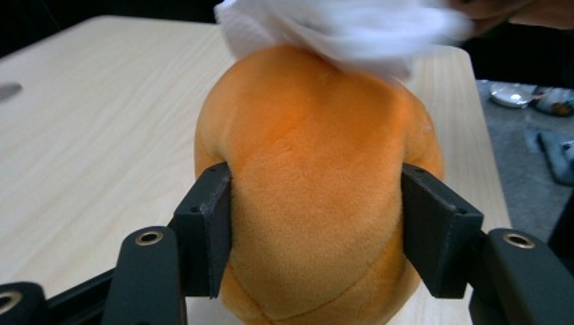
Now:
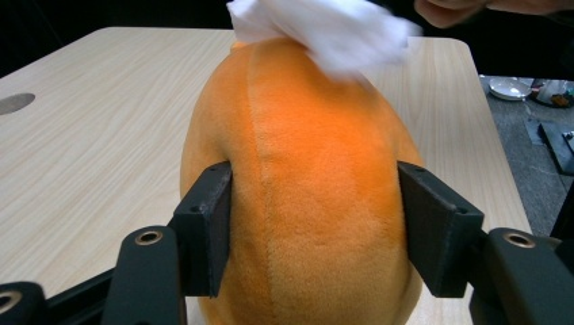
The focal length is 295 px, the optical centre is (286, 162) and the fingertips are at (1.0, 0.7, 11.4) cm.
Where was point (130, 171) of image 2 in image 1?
[113, 171]
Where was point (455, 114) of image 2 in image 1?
[449, 129]
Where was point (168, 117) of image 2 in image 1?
[157, 115]
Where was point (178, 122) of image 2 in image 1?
[166, 121]
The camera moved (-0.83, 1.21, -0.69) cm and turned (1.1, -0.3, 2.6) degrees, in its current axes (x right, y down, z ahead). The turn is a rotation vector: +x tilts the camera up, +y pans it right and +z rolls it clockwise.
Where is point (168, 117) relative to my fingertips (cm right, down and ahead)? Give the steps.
In image 1: (157, 115)
Lens distortion: small
Corrected for the turn = (157, 115) rotated by (-1.1, 0.3, -2.6) degrees = (157, 127)
Disparity in x = 157 − 168 = -11 px
Pixels from centre = 157 − 286 = -129 px
Depth = (focal length × move right − pixels from centre × move ahead) / disparity = (295 × (-0.83) − (-129) × (-0.69)) / (-11) = (-244.85 − 89.01) / (-11) = -333.86 / (-11) = 30.4 cm
Right of the camera ≈ -12.3 cm
Down from the camera ≈ -4.7 cm
From the fingertips = (right, down, depth) − fingertips = (-12.3, -4.7, 30.4) − (1.0, 0.7, 11.4) = (-13.3, -5.4, 19.0) cm
Would the fingertips close on that exact spot? no
